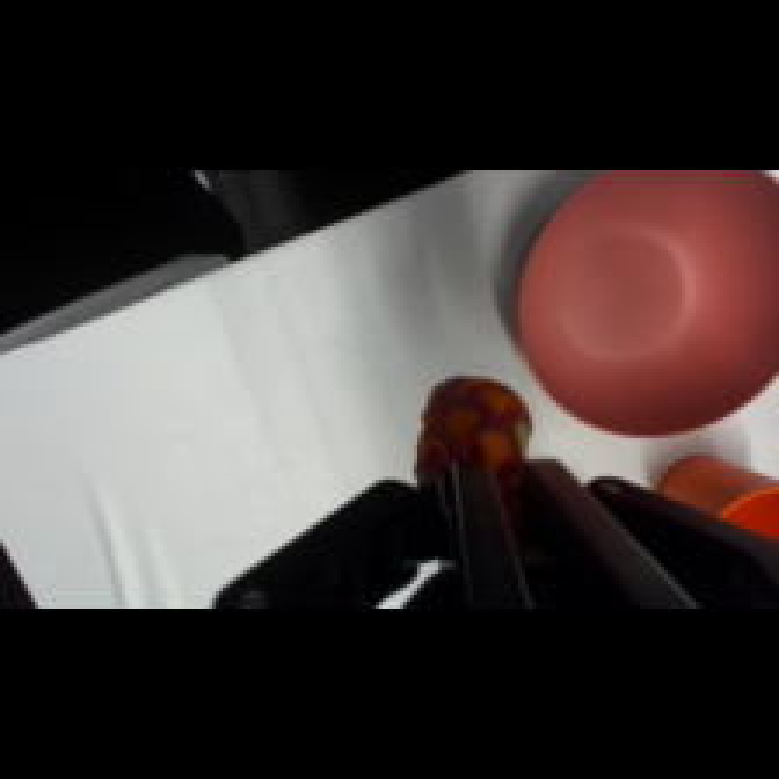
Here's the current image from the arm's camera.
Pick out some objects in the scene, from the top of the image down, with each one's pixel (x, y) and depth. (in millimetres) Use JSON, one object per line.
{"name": "pink bowl", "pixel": [648, 304], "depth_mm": 315}
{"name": "orange cup", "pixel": [711, 485], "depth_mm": 294}

